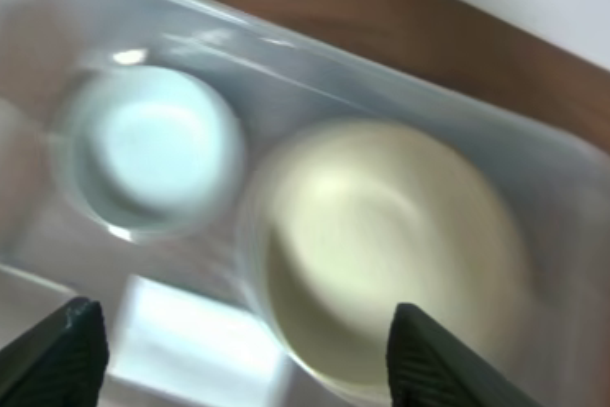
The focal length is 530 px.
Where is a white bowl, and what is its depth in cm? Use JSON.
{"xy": [148, 141], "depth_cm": 41.4}
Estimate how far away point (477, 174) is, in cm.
34.3
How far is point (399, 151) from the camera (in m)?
0.34
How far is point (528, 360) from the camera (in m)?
0.42
